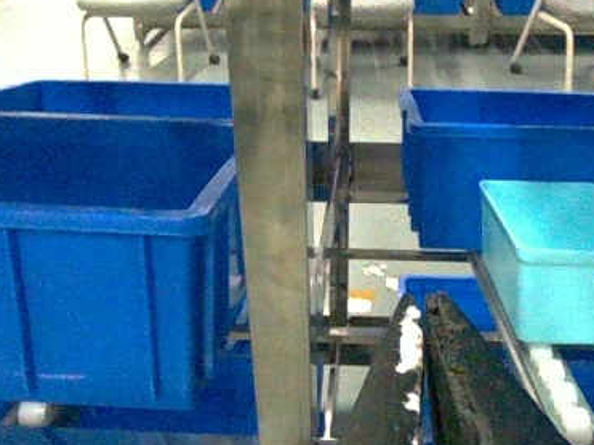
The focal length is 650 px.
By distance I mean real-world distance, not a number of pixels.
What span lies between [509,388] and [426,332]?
31mm

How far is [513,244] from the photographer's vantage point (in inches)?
24.07

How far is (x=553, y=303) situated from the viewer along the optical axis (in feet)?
1.966

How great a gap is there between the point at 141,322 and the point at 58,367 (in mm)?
82

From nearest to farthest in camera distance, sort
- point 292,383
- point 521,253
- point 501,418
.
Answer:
point 501,418 < point 292,383 < point 521,253

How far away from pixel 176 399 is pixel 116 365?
0.178 ft

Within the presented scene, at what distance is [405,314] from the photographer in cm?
9.6

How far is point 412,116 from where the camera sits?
2.819 feet

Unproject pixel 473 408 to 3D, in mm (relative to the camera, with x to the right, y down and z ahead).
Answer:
(21, 22, 76)

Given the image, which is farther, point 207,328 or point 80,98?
point 80,98

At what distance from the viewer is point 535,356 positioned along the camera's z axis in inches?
24.12

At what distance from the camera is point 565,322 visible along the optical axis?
1.988 ft

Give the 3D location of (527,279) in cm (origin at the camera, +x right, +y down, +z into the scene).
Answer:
(21.4, 5.3, 59.3)

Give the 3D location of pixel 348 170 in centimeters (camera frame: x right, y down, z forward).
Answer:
(9.0, -9.3, 114.3)

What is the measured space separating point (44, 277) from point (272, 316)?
0.201 m

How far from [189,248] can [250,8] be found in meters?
0.224

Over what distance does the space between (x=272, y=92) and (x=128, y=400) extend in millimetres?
318

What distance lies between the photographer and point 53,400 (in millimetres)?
544

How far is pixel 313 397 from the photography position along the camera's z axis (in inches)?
17.50

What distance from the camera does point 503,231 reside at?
0.660 m

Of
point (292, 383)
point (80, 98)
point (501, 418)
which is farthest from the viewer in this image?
point (80, 98)

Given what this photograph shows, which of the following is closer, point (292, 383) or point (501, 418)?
point (501, 418)

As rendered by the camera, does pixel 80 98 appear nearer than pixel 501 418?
No
